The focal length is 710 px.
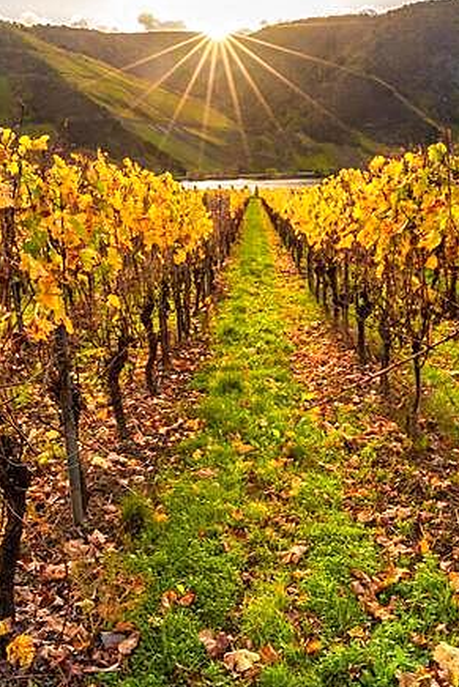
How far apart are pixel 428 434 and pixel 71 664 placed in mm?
4472

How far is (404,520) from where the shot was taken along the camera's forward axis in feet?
19.9

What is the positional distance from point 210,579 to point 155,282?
21.2 feet

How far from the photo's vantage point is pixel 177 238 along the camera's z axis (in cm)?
1159

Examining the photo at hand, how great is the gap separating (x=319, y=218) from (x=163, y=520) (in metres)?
9.61

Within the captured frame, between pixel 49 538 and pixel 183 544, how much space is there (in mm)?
1206

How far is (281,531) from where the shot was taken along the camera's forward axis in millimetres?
6061

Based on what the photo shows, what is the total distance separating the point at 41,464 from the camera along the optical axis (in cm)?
736

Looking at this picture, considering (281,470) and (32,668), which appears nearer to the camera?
(32,668)

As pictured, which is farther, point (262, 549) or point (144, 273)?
point (144, 273)

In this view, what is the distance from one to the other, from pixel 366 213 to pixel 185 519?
487 cm

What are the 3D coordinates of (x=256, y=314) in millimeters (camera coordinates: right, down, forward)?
(561, -623, 14785)

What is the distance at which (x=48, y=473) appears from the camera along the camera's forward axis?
725cm

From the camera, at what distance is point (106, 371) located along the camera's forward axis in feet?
25.6

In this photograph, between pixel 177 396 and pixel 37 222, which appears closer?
pixel 37 222

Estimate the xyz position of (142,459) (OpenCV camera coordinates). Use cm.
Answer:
(-91, 122, 757)

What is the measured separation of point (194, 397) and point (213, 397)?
305mm

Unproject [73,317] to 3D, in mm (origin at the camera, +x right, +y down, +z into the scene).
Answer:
(-1584, -272, 7255)

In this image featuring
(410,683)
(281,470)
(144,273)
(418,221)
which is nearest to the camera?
(410,683)

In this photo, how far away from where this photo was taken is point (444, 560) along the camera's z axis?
551 cm

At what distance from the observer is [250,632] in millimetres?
4826

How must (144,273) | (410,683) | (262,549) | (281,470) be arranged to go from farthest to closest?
(144,273), (281,470), (262,549), (410,683)

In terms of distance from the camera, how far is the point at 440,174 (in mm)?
7995
